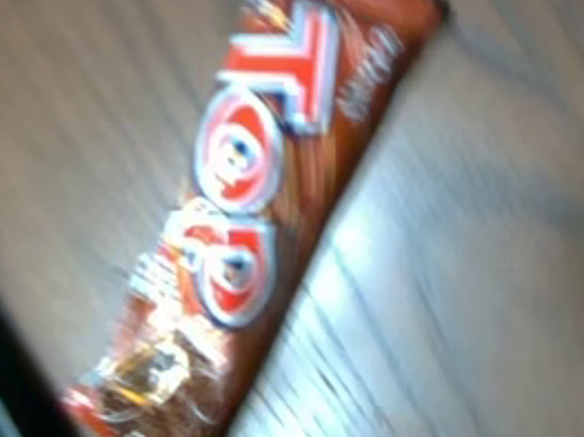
In terms of distance to the camera, which is greater: the spot at (542, 415) or the spot at (94, 171)? Answer in a sentence.
Answer: It's the spot at (94, 171).
How far does the spot at (169, 298) sit from the spot at (542, 415), in millimetres? Tell me briefly.
Answer: About 111 mm, straight-line.
What's the distance between the spot at (442, 302) and the spot at (180, 296), in millimetres? Tell me briefly.
Answer: roughly 77 mm
Estimate, in the real 3D scene, the distance from the spot at (105, 387) to the spot at (491, 149). Answer in millimetres. Answer in a sentence.
Answer: I get 140 mm.
What's the depth of the spot at (180, 296) in this frame, in millimetres? Tell me briefly.
Answer: 217 mm.
What distance separates the spot at (105, 387) from the camera, in millimetres? Tell me briefly.
Answer: Close to 230 mm.
How far is the spot at (169, 298) from where the picture was taken, in millimetres? Answer in a sentence.
Answer: Its depth is about 219 mm.
Can you tell how far the spot at (491, 149) is from the camera, in millimetres? Answer in a sentence.
Answer: The spot at (491, 149) sits about 194 mm away.
